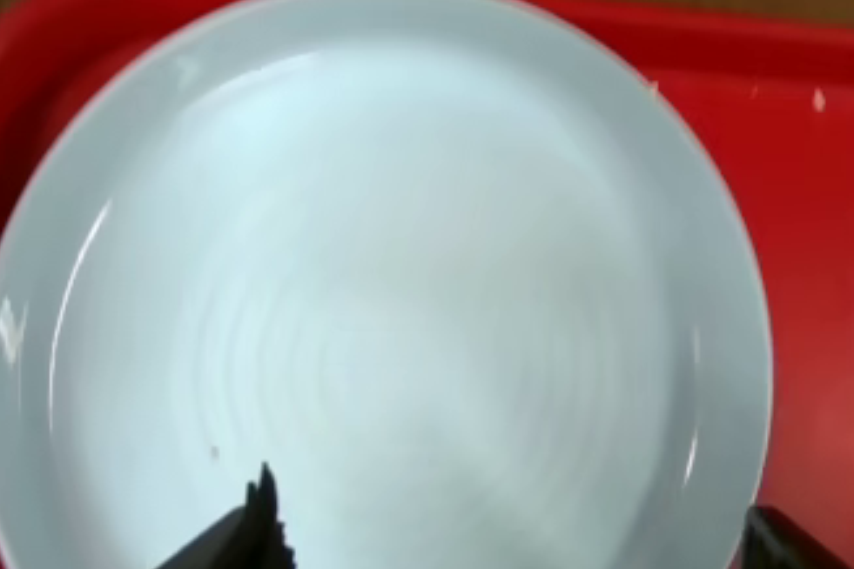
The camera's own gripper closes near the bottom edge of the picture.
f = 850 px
[INFO] forward reach from fingertips to the red tray near [844, 126] (centimeters): 18.9
[INFO] the red tray near [844, 126] horizontal offset from tool tip (centimeters): right: 10.6
